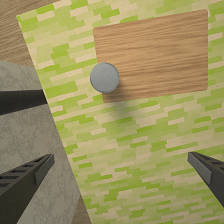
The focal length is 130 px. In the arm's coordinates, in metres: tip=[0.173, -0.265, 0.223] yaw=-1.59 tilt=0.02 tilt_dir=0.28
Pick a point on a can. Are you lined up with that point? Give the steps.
Can: at (104, 77)
Where the gripper would land: (117, 103)
Gap right in the picture: about -0.026 m
Gap up in the picture: about 0.074 m
Picture right, in the arm's axes = (cos(yaw), sin(yaw)) = (cos(-1.59), sin(-1.59)) = (-0.019, -1.000)
Picture up, in the arm's axes = (-sin(yaw), cos(yaw)) = (1.000, -0.019)
Move = gap right * picture right + gap up * picture up = -0.026 * (-0.019, -1.000) + 0.074 * (1.000, -0.019) = (0.074, 0.025) m
Target = tip + move = (0.173, -0.265) + (0.074, 0.025) = (0.247, -0.240) m
Length of the move = sqrt(0.074^2 + 0.025^2) = 0.078 m
Lined up (within 0.02 m)? 0.078 >= 0.02, so no
